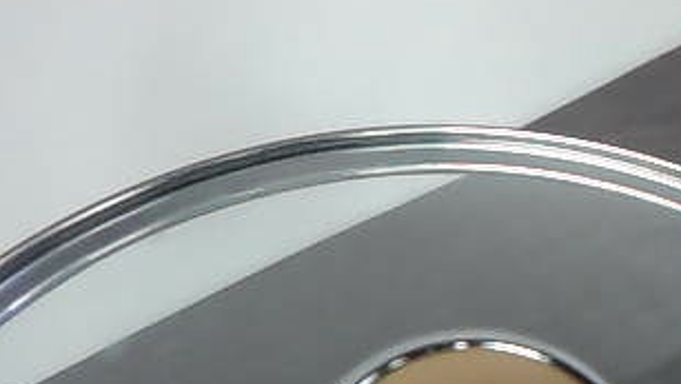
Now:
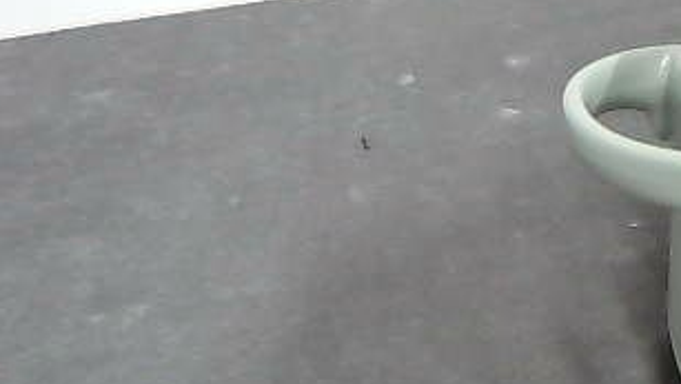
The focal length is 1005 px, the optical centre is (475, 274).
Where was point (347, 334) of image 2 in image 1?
out of view
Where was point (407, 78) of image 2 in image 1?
out of view
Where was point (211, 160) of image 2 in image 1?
out of view
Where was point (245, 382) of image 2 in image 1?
out of view
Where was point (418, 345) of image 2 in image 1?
out of view
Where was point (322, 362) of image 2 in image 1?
out of view
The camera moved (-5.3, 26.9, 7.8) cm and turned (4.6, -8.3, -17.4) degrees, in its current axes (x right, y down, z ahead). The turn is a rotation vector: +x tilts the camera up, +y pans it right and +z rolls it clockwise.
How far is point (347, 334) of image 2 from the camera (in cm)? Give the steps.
Same point in image 1: out of view, so can't triangulate
Depth by eye ≈ 37.1 cm
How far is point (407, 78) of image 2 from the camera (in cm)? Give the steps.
Same point in image 1: out of view, so can't triangulate
Depth by eye ≈ 57.5 cm
